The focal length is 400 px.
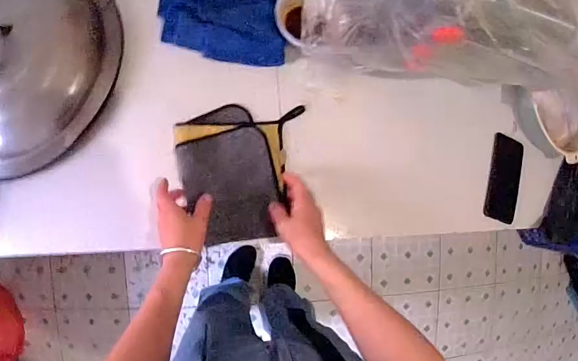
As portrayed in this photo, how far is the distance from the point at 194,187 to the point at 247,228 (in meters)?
0.101

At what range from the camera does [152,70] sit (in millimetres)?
601

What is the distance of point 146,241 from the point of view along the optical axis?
0.596m

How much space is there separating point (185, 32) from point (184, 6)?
0.156 feet

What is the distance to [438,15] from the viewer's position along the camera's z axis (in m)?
0.365

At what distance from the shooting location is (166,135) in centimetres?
59.9

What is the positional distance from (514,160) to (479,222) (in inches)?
5.95

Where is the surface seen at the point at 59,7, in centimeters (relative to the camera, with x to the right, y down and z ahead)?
(-38.1, -32.2, 56.4)

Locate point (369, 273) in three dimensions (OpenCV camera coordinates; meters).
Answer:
(0.303, 0.333, 1.417)

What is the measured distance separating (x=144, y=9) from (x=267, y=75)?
239 mm

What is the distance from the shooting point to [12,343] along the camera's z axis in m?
1.070

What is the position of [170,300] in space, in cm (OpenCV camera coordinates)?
(-13.6, 13.8, 43.0)

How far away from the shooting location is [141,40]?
598 mm

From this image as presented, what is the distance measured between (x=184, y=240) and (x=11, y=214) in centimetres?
34.1

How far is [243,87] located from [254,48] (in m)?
0.068

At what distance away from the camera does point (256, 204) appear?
1.948 feet

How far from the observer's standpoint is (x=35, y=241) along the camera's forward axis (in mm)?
563

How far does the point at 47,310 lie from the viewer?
1197mm
